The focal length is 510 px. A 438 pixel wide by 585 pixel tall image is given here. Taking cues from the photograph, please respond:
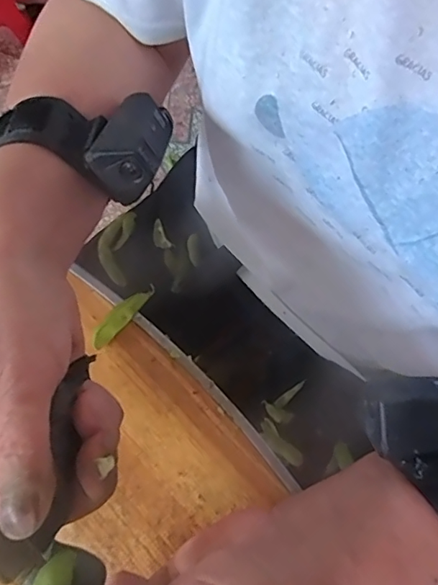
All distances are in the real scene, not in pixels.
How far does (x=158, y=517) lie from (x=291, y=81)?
8.98 inches

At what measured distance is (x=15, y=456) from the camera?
0.19m

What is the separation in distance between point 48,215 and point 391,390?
18.4cm

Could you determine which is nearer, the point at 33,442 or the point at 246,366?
the point at 33,442

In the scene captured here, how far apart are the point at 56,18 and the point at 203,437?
26.4 cm

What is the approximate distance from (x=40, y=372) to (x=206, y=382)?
0.366 ft

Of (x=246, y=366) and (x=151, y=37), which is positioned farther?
(x=246, y=366)

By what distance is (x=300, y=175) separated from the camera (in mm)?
272

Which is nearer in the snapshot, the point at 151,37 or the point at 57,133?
the point at 57,133

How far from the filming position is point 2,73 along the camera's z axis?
3.979 feet

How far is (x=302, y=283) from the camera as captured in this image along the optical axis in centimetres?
36.1

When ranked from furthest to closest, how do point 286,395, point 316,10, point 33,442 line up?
point 286,395, point 316,10, point 33,442

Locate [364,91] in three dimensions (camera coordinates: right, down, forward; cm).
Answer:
(6.4, -8.8, 21.7)

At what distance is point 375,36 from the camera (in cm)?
19.8

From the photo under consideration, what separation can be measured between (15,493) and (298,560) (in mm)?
109

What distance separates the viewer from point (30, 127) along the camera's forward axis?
0.847ft

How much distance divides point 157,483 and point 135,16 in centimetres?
26.3

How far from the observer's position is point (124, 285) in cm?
50.3

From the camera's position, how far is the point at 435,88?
0.20 metres

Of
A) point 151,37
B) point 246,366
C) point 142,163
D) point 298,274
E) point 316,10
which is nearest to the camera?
point 316,10

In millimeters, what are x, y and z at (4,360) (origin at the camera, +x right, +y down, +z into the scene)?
(-78, 25, 189)

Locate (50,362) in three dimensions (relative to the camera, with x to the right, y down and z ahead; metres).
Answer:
(-0.065, 0.027, 0.201)

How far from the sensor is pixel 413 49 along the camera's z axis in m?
0.20
